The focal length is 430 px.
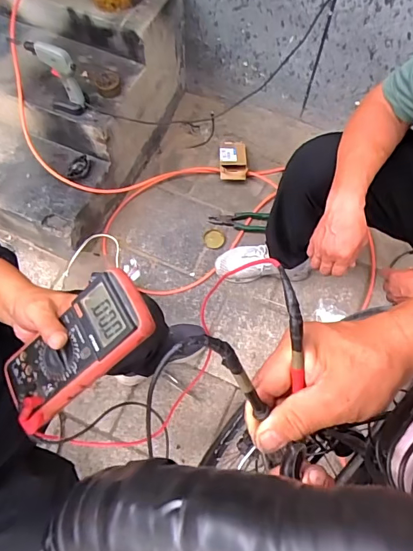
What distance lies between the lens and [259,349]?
1.189 m

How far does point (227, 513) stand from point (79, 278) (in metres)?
1.100

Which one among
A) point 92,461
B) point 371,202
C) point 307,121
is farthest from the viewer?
point 307,121

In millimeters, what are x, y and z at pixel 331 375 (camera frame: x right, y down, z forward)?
(90, 72, 311)

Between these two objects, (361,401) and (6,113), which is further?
(6,113)

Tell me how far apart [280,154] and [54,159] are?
0.721 metres

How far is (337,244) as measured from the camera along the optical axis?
741 mm

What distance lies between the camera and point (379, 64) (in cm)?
118.4

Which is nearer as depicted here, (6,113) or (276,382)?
(276,382)

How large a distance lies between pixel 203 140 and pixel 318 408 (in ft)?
4.230

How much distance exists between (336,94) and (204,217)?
536 mm

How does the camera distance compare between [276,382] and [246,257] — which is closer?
[276,382]

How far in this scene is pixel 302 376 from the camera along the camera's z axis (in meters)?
0.321

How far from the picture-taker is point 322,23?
1118 mm

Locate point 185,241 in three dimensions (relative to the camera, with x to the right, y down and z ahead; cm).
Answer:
(-6.5, -10.3, 131.1)

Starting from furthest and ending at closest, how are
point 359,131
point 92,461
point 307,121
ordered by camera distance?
1. point 307,121
2. point 92,461
3. point 359,131

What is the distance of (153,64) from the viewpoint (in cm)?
119.5

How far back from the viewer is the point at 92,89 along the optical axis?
1122 mm

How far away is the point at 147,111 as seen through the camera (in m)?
1.298

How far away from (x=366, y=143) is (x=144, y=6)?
70.1cm

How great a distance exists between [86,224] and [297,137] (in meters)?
0.770

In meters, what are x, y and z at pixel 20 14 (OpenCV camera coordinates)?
(-0.505, -0.708, 1.166)

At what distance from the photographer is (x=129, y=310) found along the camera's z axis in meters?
0.435
